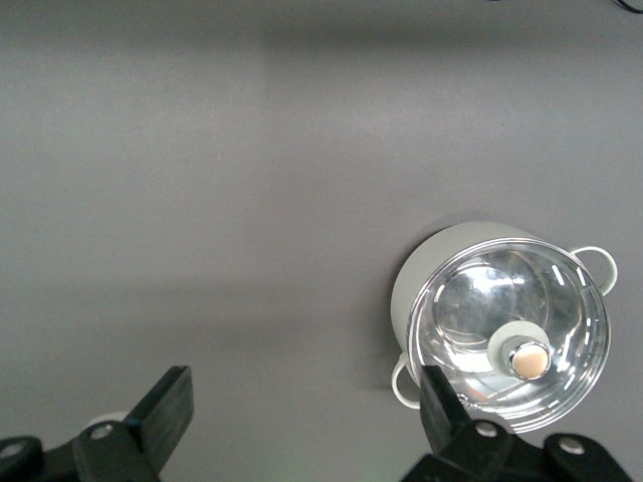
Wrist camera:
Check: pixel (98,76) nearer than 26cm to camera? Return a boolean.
False
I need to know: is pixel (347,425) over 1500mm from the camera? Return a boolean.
False
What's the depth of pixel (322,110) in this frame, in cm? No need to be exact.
Its depth is about 54cm.
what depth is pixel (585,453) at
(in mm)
92mm or so.
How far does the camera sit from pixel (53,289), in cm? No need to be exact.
60cm from the camera.
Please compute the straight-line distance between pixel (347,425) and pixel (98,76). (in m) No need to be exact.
~0.65m
